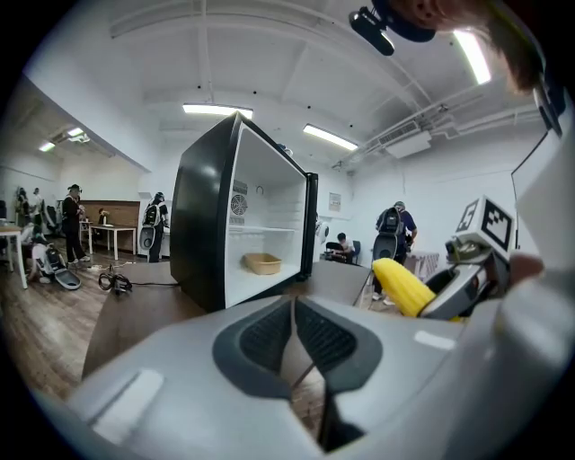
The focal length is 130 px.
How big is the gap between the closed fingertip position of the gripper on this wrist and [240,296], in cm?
26.6

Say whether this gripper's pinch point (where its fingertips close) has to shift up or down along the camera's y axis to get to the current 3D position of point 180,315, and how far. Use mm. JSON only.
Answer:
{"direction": "down", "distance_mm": 166}

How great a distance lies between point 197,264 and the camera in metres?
0.293

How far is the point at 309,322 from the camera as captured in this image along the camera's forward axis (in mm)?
87

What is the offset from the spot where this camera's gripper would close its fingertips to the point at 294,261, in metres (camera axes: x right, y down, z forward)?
(0.011, 0.095, 0.499)

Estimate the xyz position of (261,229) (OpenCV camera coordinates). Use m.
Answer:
(-0.090, 0.000, 0.427)

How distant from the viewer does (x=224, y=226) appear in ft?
0.853

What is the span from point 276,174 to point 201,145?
31.6 cm

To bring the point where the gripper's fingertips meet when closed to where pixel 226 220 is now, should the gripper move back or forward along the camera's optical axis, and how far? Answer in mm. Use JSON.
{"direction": "forward", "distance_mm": 155}

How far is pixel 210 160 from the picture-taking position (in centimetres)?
27.9

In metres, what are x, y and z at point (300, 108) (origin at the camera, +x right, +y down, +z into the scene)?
(0.213, -2.474, 2.210)

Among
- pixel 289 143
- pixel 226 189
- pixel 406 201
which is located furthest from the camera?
pixel 289 143

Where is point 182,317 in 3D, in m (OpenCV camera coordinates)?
(-0.267, 0.220, 0.249)

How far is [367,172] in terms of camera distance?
390.5 cm

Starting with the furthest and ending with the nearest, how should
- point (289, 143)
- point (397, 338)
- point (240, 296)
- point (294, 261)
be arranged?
point (289, 143) → point (294, 261) → point (240, 296) → point (397, 338)

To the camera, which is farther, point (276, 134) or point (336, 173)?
point (336, 173)

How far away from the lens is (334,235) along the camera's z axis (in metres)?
4.080

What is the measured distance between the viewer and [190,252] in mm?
311

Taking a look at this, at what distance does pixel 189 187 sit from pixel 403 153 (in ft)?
12.928

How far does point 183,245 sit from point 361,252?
4383 millimetres

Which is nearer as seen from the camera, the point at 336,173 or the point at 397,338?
the point at 397,338

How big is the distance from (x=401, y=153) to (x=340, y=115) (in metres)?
1.669

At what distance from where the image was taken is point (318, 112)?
7.480 ft

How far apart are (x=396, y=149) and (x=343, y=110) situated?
1.472 meters

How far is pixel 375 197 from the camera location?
361.0 cm

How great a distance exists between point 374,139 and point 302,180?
3.223m

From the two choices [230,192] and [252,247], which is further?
[252,247]
